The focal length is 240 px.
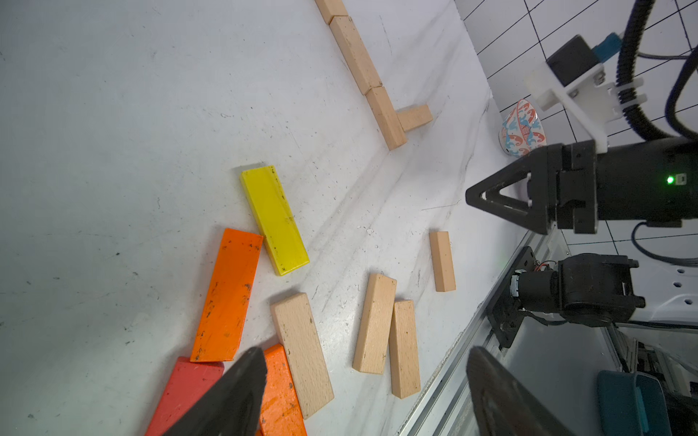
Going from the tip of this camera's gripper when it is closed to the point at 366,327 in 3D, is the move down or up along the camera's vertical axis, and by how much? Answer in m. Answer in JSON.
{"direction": "down", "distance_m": 0.051}

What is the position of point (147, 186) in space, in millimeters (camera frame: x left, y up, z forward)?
(155, 22, 178)

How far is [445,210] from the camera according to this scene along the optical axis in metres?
0.370

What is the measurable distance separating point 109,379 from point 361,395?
7.64 inches

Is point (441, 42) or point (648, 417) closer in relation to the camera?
point (441, 42)

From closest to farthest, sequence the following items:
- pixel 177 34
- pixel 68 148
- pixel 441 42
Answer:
pixel 68 148
pixel 177 34
pixel 441 42

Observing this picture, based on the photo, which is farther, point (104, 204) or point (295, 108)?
point (295, 108)

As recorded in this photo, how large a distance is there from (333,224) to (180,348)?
0.505 feet

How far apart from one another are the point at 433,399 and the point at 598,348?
60.6cm

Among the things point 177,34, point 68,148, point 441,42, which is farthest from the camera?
point 441,42

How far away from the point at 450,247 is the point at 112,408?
340 mm

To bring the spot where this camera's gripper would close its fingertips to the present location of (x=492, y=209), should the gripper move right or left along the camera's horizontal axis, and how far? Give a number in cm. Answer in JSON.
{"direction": "right", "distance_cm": 12.9}

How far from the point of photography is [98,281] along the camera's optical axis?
156mm

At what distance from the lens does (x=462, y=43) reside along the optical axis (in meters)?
0.505

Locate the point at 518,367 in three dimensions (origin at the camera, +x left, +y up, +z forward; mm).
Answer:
(-256, -226, 400)

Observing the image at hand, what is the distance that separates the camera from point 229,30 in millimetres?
234

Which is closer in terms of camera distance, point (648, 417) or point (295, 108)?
point (295, 108)

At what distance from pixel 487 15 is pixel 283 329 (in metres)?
0.721

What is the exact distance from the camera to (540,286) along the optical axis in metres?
0.386

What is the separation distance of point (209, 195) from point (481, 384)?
0.698ft

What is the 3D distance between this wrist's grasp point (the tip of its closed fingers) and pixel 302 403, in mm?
143

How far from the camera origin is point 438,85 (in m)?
0.421

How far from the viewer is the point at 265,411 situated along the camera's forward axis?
182mm

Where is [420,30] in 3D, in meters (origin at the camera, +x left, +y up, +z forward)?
(-0.102, 0.303, 0.422)

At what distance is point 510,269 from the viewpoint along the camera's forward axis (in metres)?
0.441

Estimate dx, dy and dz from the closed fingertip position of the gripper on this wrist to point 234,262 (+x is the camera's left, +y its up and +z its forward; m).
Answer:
(0.097, 0.019, 0.093)

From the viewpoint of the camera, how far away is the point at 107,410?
14.8 centimetres
